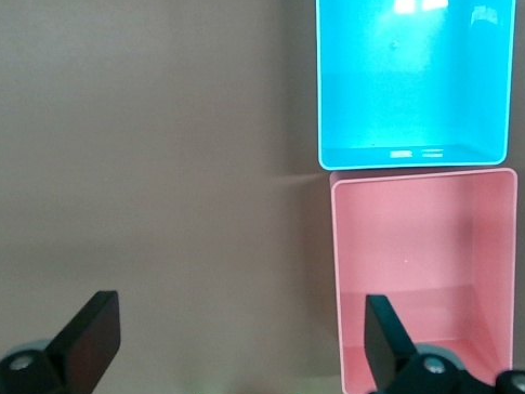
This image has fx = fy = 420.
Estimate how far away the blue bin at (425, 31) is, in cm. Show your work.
True span: about 24.9 cm
Opposite edges: (317, 34), (512, 30)
Apparent span = sqrt((512 - 317)^2 + (34 - 30)^2) = 195 px
Depth = focal length * true span / apparent span = 420 * 24.9 / 195 = 53.6 cm
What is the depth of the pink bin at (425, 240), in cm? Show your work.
True span: about 24.8 cm
Opposite edges: (337, 284), (513, 280)
Apparent span = sqrt((513 - 337)^2 + (284 - 280)^2) = 176 px
Depth = focal length * true span / apparent span = 420 * 24.8 / 176 = 59.2 cm
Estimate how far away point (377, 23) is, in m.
0.601
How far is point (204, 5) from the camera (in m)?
0.600
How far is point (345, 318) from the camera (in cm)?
66.9
